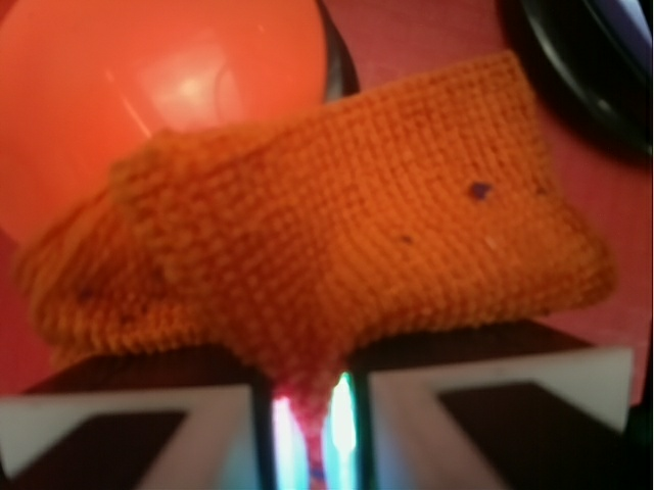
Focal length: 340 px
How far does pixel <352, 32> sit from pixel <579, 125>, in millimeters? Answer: Roughly 63 mm.
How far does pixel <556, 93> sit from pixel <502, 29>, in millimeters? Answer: Roughly 22 mm.
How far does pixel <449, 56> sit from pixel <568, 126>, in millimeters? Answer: Roughly 35 mm.
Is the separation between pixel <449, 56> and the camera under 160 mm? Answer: yes
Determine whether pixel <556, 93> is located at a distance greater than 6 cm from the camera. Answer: yes
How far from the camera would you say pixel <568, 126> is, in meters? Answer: 0.080 m.
